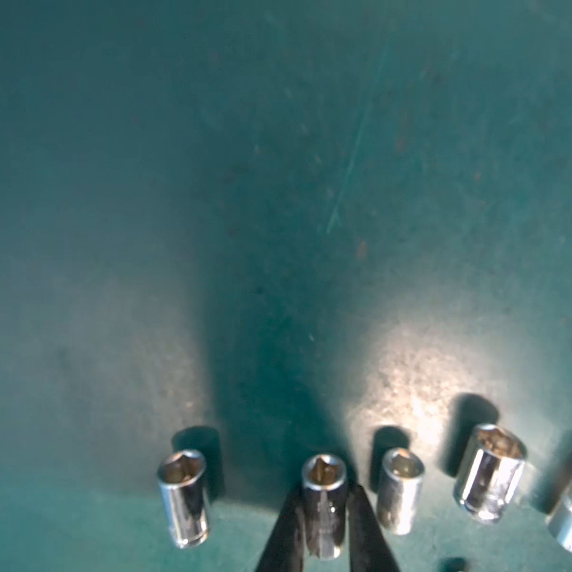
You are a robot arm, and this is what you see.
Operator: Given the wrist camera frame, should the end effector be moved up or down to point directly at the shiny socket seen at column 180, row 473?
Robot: Up.
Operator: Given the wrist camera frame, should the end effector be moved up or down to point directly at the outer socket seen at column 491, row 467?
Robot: Up.
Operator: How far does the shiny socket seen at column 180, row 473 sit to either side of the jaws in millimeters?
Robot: 37 millimetres to the left.
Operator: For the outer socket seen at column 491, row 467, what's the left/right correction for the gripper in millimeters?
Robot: 42 millimetres to the right.
